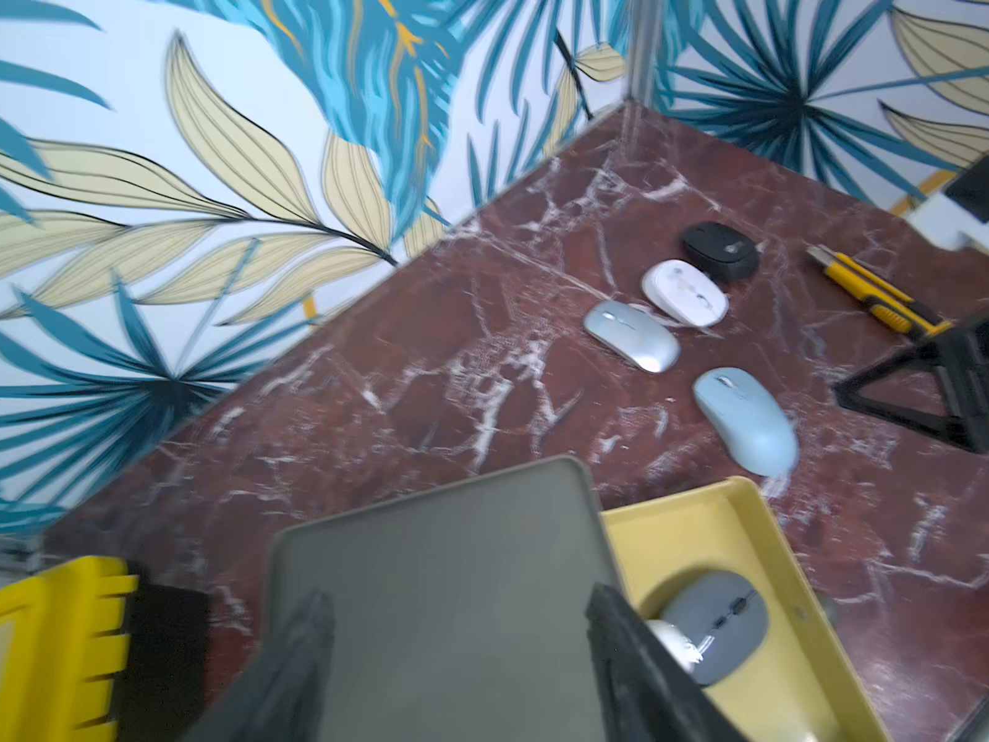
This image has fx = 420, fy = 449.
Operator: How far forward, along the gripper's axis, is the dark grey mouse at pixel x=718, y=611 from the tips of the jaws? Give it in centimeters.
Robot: Something like 15.9 cm.
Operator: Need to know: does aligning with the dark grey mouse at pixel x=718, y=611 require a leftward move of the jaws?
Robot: nope
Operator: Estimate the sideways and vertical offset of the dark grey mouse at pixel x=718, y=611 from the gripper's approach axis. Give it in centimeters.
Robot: Shift 21.4 cm right and 23.6 cm down.
